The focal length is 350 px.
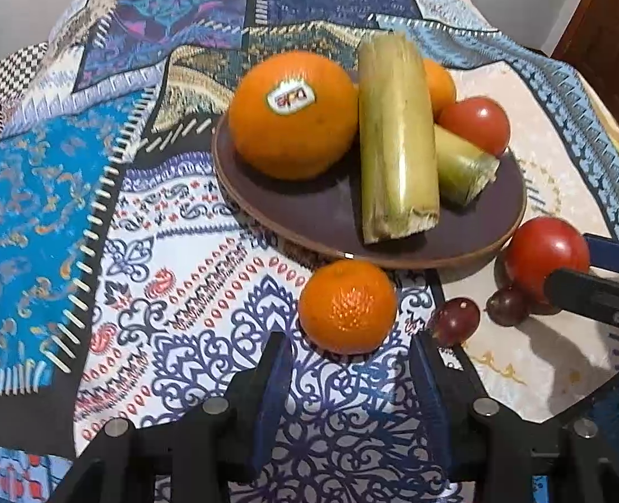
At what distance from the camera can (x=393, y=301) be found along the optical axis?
12.6 cm

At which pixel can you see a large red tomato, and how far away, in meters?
[545, 259], 0.132 meters

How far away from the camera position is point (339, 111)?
15.2 cm

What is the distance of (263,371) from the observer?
96 millimetres

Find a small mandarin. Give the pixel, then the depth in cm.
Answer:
(348,307), 11.8 cm

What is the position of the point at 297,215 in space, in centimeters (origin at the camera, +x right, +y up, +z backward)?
(-0.6, 1.7, -16.2)

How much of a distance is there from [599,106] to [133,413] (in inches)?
18.23

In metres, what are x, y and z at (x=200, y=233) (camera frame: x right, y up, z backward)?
(-0.056, 0.009, -0.170)

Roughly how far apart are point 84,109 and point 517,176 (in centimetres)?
36.3

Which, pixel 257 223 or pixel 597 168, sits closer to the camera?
pixel 257 223

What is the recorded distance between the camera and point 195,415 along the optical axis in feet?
0.245

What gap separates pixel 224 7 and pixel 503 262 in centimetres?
37.9

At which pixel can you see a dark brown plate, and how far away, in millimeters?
[307,223], 158 millimeters

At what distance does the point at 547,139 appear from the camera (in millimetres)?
222

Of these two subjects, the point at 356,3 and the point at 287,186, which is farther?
the point at 356,3

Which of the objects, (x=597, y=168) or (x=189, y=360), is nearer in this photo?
(x=189, y=360)

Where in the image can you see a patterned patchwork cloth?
[33, 240]

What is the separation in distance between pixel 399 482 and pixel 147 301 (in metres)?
0.131

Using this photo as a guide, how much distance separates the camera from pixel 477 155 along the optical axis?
16.2cm

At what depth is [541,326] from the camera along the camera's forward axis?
146 millimetres

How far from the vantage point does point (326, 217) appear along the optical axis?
16.9cm
